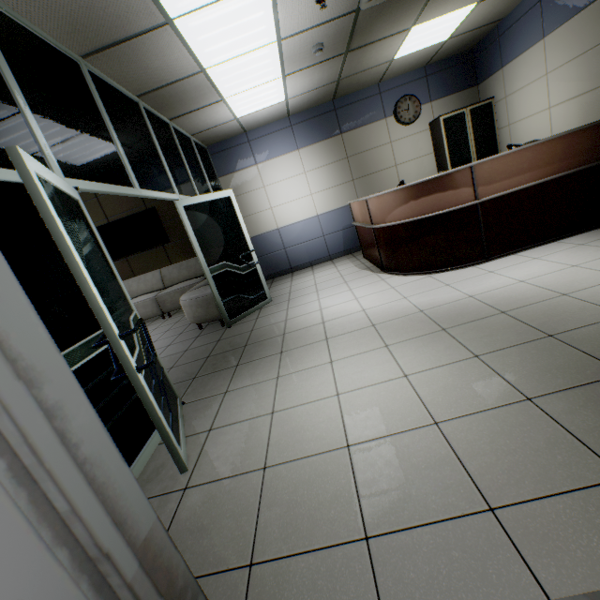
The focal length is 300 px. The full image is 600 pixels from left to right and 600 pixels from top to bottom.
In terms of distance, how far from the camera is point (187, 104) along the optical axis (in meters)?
4.48

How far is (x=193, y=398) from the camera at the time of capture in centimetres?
282

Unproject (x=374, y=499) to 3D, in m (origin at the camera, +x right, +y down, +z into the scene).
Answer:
(0.34, 0.90, 1.36)

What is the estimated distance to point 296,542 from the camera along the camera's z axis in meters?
1.29

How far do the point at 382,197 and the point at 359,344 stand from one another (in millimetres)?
2321

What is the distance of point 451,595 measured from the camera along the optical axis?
97cm

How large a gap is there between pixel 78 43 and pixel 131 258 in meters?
5.36

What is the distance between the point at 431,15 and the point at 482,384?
526cm

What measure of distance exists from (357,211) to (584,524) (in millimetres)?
5092

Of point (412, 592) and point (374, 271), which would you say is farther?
point (374, 271)

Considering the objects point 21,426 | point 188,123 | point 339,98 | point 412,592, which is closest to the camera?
point 21,426

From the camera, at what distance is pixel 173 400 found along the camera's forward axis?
2525 mm

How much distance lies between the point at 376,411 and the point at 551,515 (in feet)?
2.99

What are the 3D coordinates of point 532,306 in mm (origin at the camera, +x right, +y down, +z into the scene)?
(1914, 50, 2465)

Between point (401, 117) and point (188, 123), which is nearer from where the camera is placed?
point (188, 123)

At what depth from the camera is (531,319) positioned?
230 cm

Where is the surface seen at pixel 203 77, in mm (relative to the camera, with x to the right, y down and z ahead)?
(-1251, -2898, 3904)

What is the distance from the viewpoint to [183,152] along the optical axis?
5.09 metres

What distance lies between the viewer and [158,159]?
4.00 meters

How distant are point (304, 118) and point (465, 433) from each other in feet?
22.6

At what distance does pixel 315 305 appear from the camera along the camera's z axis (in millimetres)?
4355

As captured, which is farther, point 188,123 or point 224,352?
point 188,123

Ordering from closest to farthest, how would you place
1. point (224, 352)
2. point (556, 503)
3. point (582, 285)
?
point (556, 503) → point (582, 285) → point (224, 352)
